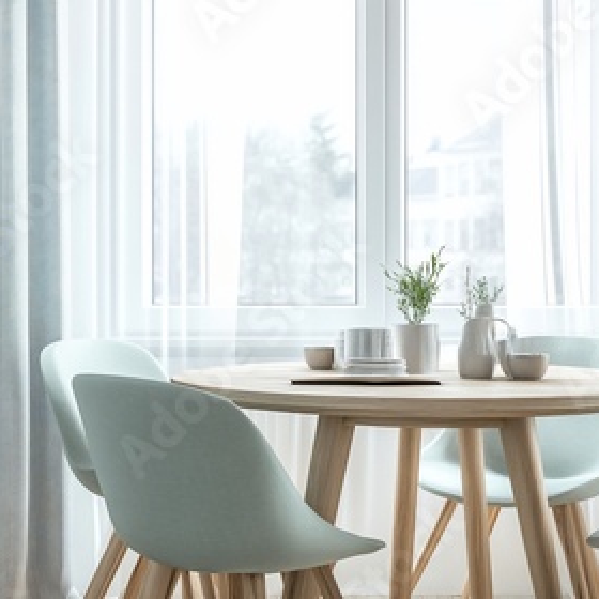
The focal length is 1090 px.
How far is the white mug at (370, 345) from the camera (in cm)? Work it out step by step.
Edges: (343, 344), (392, 343)
True size ≈ 11.2 cm
Size in the image = √((392 − 343)² + (344 − 343)²) = 49 px
Distance = focal length × true size ÷ size in the image = 1090 × 11.2 ÷ 49 = 249.1 cm
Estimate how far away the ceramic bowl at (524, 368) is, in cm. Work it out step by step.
Edges: (506, 366), (547, 366)
True size ≈ 8.9 cm
Size in the image = 547 − 506 = 41 px
Distance = focal length × true size ÷ size in the image = 1090 × 8.9 ÷ 41 = 236.6 cm
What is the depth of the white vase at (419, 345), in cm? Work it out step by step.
Edges: (417, 323), (417, 374)
True size ≈ 11.7 cm
Size in the image = 374 − 323 = 51 px
Distance = focal length × true size ÷ size in the image = 1090 × 11.7 ÷ 51 = 250.1 cm
